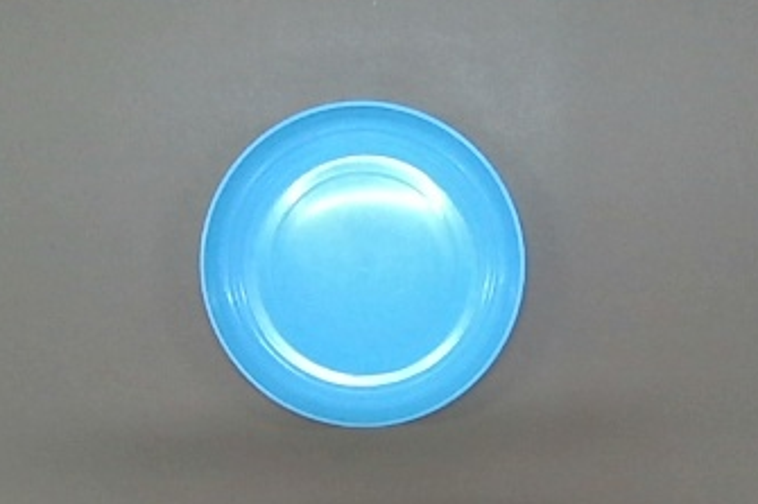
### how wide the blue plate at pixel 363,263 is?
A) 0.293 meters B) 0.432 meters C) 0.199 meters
C) 0.199 meters

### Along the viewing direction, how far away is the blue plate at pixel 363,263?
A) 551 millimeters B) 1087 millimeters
A) 551 millimeters

